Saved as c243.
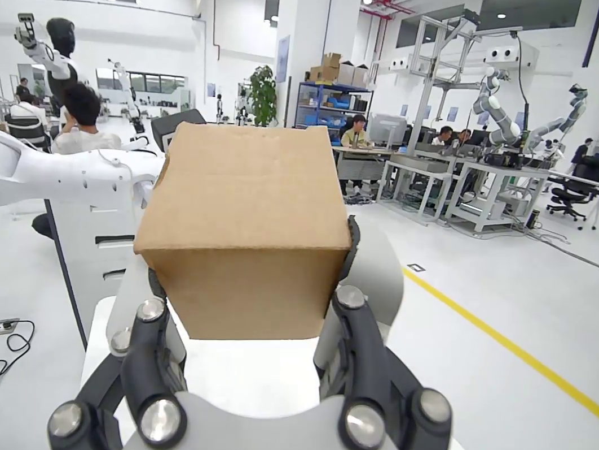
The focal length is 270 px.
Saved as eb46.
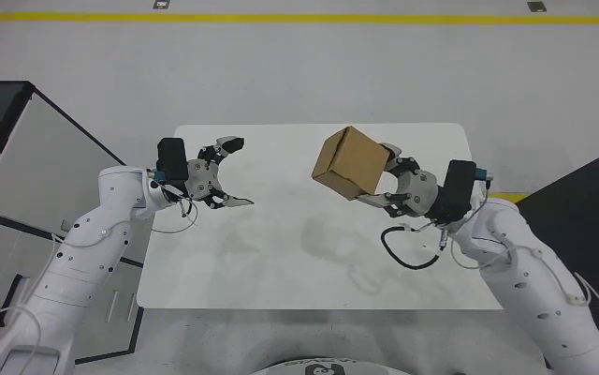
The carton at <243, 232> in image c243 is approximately 0.078 meters in width.
